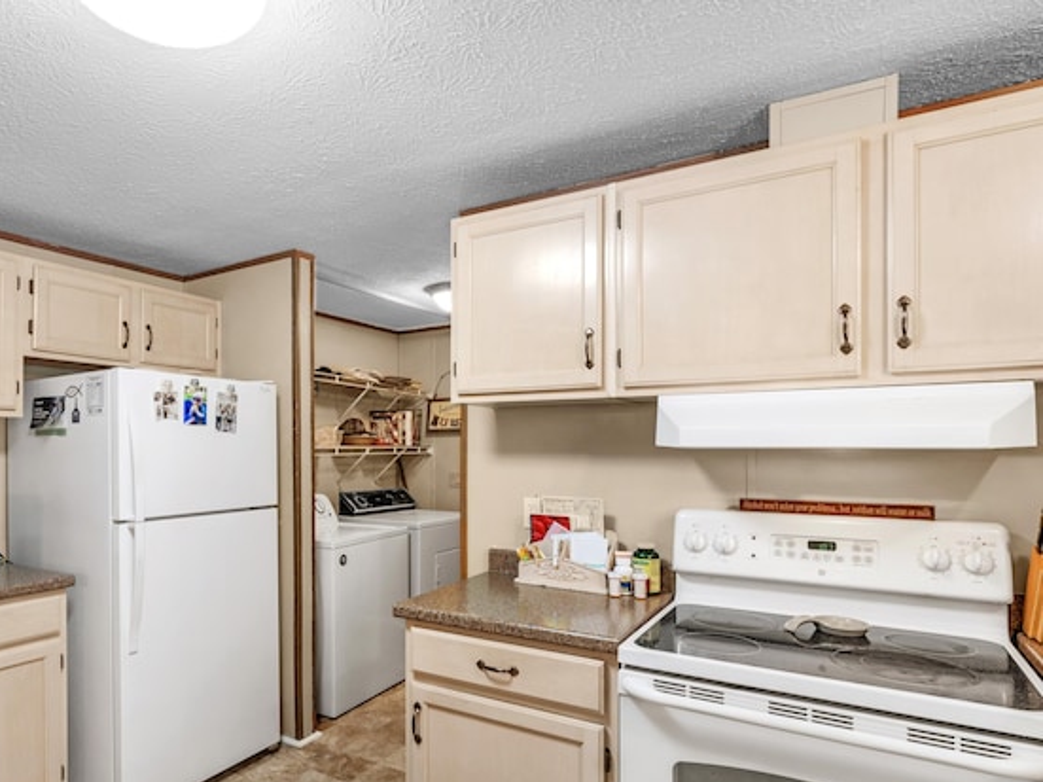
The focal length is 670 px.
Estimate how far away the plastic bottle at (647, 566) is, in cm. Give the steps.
Opposite edges: (647, 546), (649, 595)
Actual size ~ 14.6 cm
Size in pixels = sqrt((649 - 647)**2 + (595 - 546)**2) = 49 px
Depth = focal length * actual size / size in pixels = 670 * 14.6 / 49 = 199.6 cm
